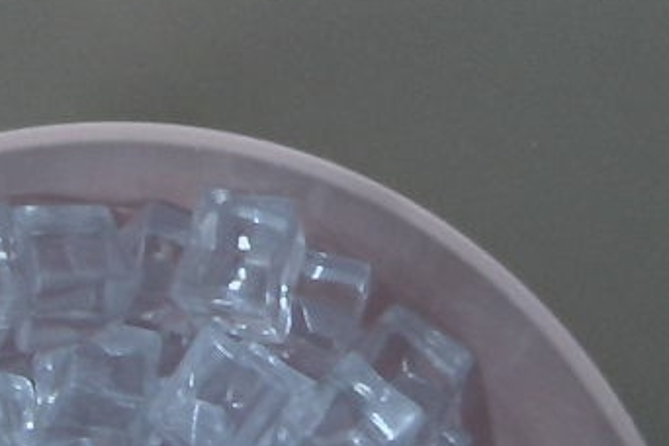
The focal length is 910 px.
### will need to grip the ice @ 247,243, how wide is it
I need it in inches.
~0.9 inches

